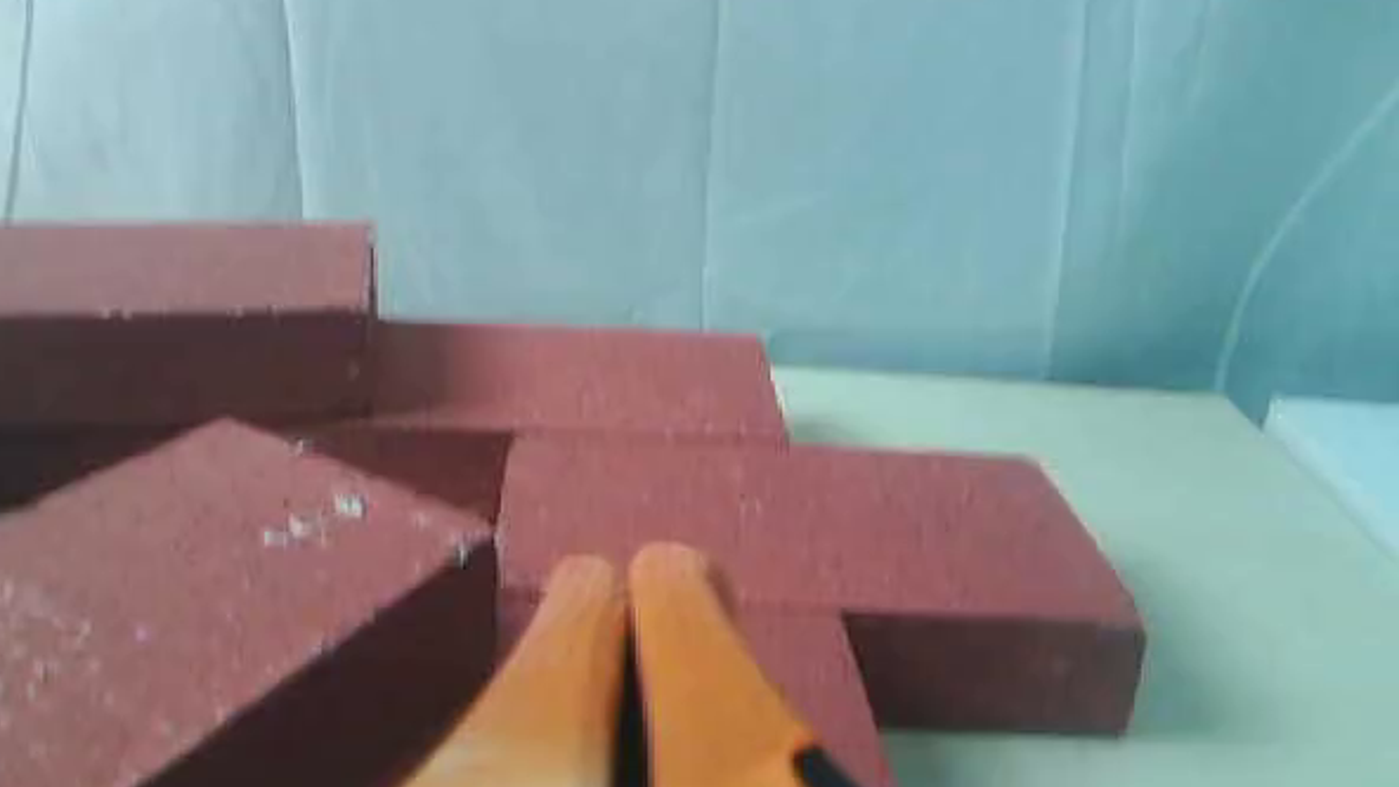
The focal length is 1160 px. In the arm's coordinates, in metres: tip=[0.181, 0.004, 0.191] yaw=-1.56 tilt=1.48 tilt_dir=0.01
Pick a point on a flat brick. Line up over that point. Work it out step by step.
Flat brick: at (833, 547)
Going straight down, the gripper lands: below the image
Gap right in the image ≈ 0.083 m
Gap up in the image ≈ 0.259 m
Image right, in the arm's axes = (cos(yaw), sin(yaw)) = (cos(-1.56), sin(-1.56)) = (0.011, -1.000)
Image up, in the arm's axes = (-sin(yaw), cos(yaw)) = (1.000, 0.011)
Move = gap right * image right + gap up * image up = 0.083 * (0.011, -1.000) + 0.259 * (1.000, 0.011) = (0.260, -0.080) m
Goal = tip + move = (0.181, 0.004) + (0.260, -0.080) = (0.441, -0.076) m
Distance to move = sqrt(0.260^2 + (-0.080)^2) = 0.272 m
Lined up already (within 0.02 m)? 0.272 >= 0.02, so no
